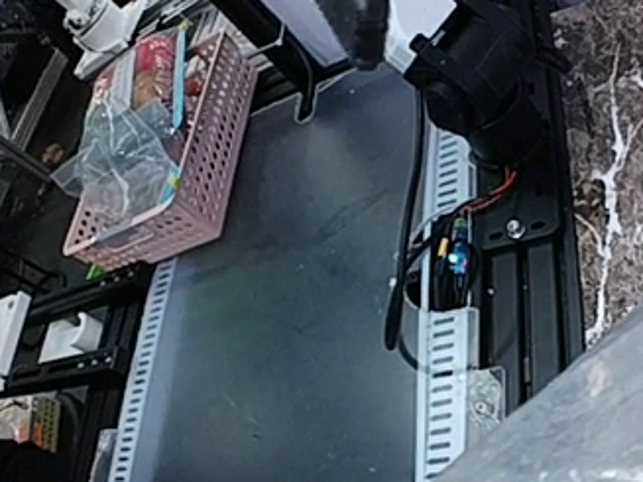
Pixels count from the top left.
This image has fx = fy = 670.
distance camera the spot at (174, 398)
I need it in mm. Tell me briefly. The camera is 660 mm from the spot at (174, 398).
Could you estimate how far the spot at (286, 282) is from the camera (mm)? Tell me briefly. Approximately 640 mm.
What's the range from the camera to the spot at (44, 128) (mm)? Tell me briefly. I'd say 3530 mm.
